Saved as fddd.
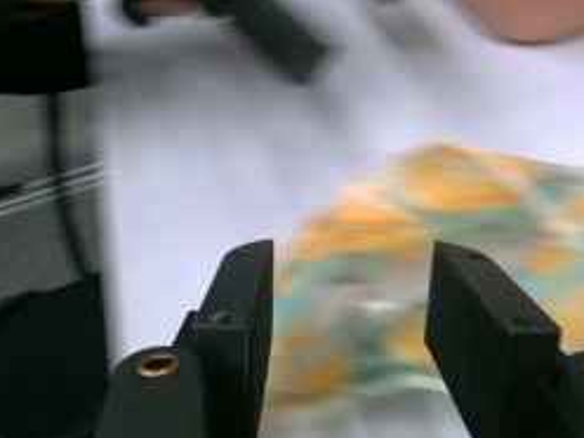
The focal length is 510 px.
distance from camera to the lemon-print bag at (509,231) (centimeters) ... 17.6
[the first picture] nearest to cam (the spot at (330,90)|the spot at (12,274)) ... spot at (330,90)
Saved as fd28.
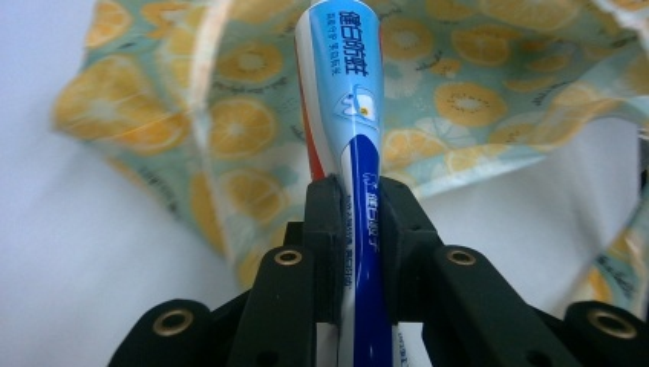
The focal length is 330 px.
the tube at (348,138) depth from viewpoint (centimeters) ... 9.8
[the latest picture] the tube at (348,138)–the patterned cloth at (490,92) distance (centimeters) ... 18.7
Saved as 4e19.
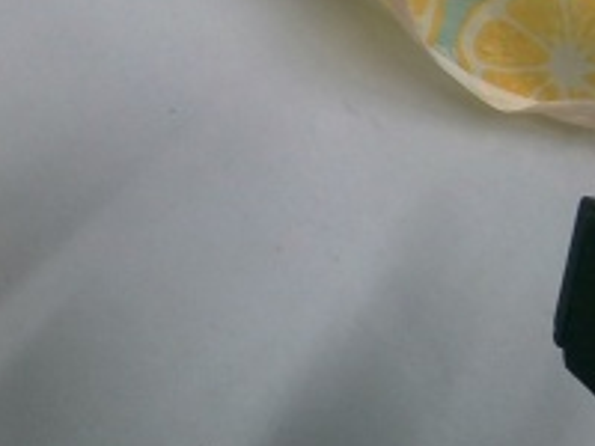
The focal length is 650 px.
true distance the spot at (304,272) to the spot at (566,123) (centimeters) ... 8.4
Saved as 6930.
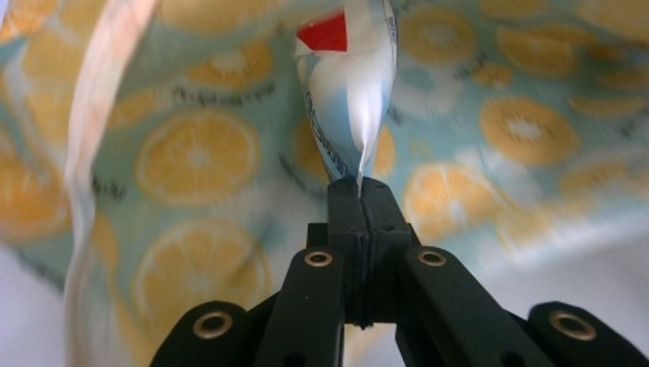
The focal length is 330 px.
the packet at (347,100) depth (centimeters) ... 9.4
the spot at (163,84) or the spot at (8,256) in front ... spot at (8,256)
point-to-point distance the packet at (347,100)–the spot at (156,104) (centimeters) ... 10.5
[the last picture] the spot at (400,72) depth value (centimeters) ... 17.9
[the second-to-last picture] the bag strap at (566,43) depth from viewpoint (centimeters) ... 16.9
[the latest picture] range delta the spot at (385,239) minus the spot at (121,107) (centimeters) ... -7.4
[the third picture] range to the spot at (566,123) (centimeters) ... 17.6
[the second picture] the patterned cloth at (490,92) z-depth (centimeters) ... 23.8
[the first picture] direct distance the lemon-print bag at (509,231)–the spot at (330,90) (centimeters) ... 12.5
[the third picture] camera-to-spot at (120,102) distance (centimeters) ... 14.6
